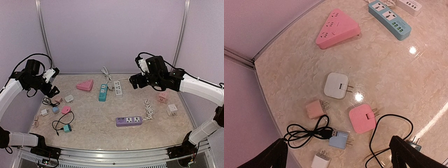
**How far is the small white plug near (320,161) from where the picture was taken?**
About 27.7 cm

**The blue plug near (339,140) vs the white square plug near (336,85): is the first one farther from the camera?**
Nope

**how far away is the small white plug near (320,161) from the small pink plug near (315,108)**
About 14.4 cm

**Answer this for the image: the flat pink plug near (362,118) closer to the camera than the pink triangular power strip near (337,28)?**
Yep

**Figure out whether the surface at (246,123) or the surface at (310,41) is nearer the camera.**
The surface at (246,123)

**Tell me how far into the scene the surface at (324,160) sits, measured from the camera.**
About 27.7 cm

